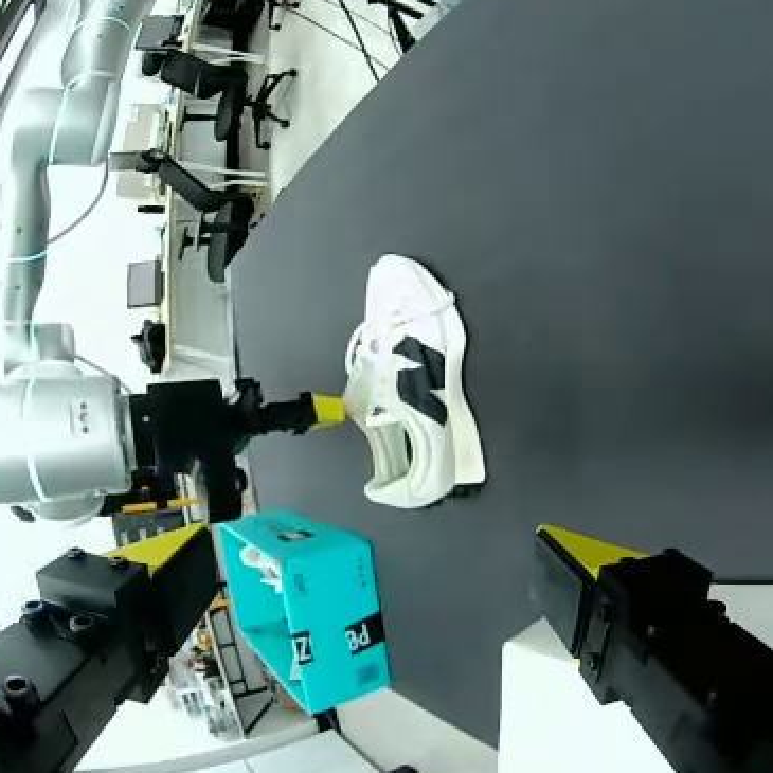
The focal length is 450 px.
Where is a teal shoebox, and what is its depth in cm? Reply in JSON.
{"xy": [316, 630], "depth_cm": 58.7}
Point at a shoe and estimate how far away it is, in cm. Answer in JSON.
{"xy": [405, 354], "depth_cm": 45.9}
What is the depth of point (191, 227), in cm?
265.1
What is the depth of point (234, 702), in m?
2.557
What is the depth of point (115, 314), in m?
3.028
